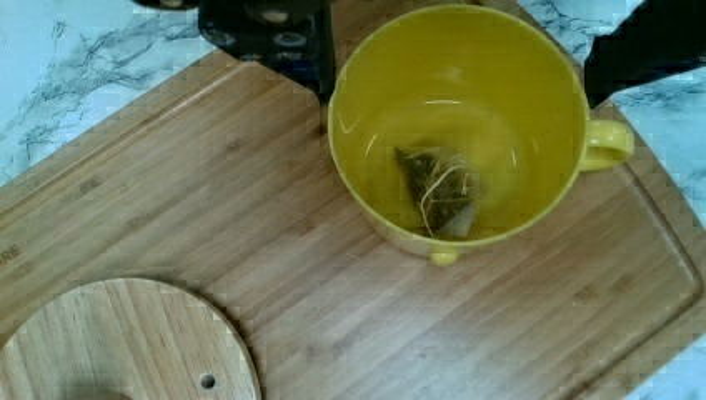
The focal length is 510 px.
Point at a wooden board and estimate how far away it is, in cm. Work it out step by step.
Position in the image: (129, 339)
Endpoints: (10, 339), (240, 339)
Span in the image = 240 − 10 = 230 px
Actual span ≈ 11.8 cm
Distance = focal length × actual span ÷ span in the image = 510 × 11.8 ÷ 230 = 26.2 cm
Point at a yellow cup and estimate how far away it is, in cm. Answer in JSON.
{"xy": [460, 82], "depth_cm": 27.5}
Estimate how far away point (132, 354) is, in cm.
25.6
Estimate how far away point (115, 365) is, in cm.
25.5
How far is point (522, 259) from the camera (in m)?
0.28
